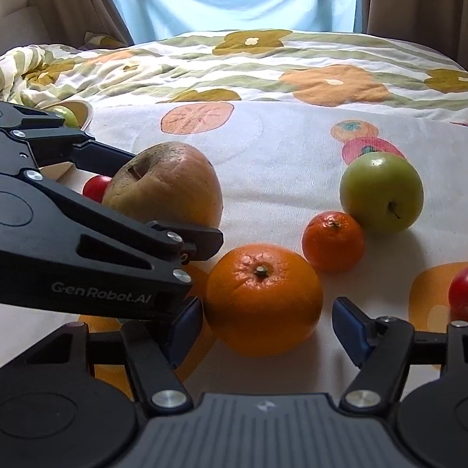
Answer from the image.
Operator: Sliding the large orange at (x=263, y=298) away from the green apple at (x=381, y=192)? Push it left or right, as the camera sees it?
Robot: left
Operator: Would shifting the large orange at (x=263, y=298) to the left, in the camera's view, reduce its clearance from the green apple at (x=381, y=192)?
Robot: no
Operator: Counting pixel rows from the top of the image, which of the large orange at (x=263, y=298) or the green apple at (x=381, y=192) has the higher row index?
Robot: the large orange
Operator: Starting at the camera, which would the arm touch after the shorter straight move, the mandarin at (x=332, y=242) or the large orange at (x=263, y=298)?
Robot: the large orange
